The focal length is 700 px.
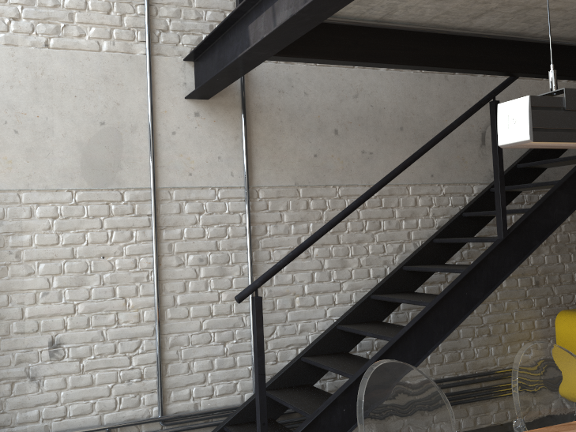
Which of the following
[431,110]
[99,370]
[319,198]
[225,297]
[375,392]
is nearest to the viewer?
[375,392]

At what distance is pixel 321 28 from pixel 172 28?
1168mm

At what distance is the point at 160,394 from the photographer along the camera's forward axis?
4.03m

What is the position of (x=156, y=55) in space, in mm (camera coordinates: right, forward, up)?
(-774, 4134, 949)

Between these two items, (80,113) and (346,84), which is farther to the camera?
(346,84)

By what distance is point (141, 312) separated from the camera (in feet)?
13.3

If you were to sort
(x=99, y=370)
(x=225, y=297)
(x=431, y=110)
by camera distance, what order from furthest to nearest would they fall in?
(x=431, y=110), (x=225, y=297), (x=99, y=370)

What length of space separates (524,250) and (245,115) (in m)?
1.84

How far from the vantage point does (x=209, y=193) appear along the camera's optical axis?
13.8ft

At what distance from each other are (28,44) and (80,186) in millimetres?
825

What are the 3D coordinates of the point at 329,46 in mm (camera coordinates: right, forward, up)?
(202, 3407, 835)

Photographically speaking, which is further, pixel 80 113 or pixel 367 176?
pixel 367 176

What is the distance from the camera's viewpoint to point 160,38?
4.15m

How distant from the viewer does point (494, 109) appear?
3921 millimetres

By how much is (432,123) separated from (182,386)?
2426 mm

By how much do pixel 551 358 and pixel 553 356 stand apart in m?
0.01

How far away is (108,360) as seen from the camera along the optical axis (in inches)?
156

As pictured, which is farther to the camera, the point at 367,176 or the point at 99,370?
the point at 367,176

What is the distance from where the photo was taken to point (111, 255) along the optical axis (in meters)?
3.99

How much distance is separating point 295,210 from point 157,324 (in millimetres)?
1100

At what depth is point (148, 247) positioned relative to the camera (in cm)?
407

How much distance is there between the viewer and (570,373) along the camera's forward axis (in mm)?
2738

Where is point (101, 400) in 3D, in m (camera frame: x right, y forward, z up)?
(-1.03, 3.94, -1.02)
